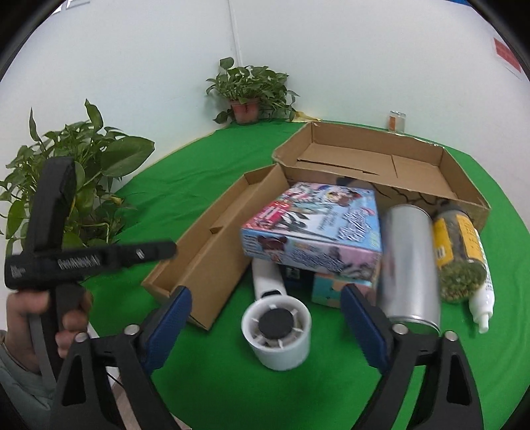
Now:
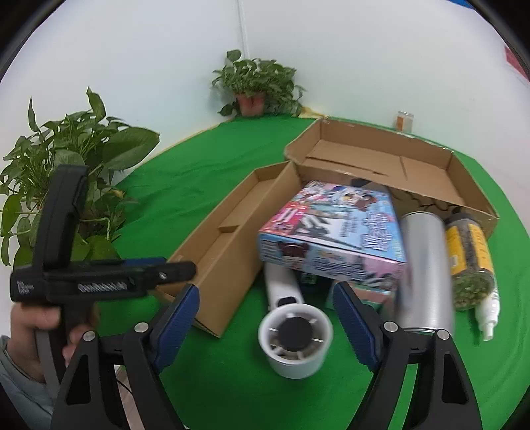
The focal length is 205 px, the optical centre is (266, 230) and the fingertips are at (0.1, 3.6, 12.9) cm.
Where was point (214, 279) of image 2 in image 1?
[201, 273]
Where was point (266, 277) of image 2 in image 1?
[253, 272]
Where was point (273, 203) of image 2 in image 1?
[258, 203]
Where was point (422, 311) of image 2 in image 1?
[406, 302]
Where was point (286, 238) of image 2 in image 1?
[265, 233]
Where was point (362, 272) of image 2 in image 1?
[339, 262]
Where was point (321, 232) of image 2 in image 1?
[300, 226]
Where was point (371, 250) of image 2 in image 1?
[347, 241]
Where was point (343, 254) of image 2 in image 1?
[319, 246]
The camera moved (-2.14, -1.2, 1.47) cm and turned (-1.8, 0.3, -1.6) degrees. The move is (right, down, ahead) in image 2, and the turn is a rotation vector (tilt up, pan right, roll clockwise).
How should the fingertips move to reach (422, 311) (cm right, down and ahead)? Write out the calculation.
In image 1: (406, 302)
Lens distortion: too large to triangulate
Depth ≈ 14.6 cm
Right of the camera ≈ 15.3 cm
Down from the camera ≈ 8.0 cm
From the fingertips = (right, down, depth) - fingertips = (15.3, 8.0, 14.6) - (0.1, 3.6, 12.9) = (15.2, 4.4, 1.7) cm
Between the fingers? no
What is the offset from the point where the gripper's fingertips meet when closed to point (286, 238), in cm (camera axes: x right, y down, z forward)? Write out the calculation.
In image 1: (265, 233)
Lens distortion: small
With the camera's turn undone = (265, 233) rotated by (1.8, -0.3, 1.6) degrees = (264, 227)
Parallax in x = 264 - 286 = -22 px
Pixels from centre = 264 - 266 = -2 px
Depth = (focal length × move right - pixels from centre × move ahead) / parallax = (205 × (-2.14) - (-2) × 1.47) / (-22) = (-438.7 - (-2.94)) / (-22) = -435.76 / (-22) = 19.8 cm
Right of the camera = (x - centre x) × depth / focal length = (286 - 266) × 19.8 / 205 = 1.9 cm
Down from the camera = (y - centre y) × depth / focal length = (238 - 230) × 19.8 / 205 = 0.8 cm
From the fingertips = (right, down, depth) - fingertips = (1.9, 0.8, 19.8) - (0.1, 3.6, 12.9) = (1.8, -2.8, 6.9) cm
Between the fingers? no
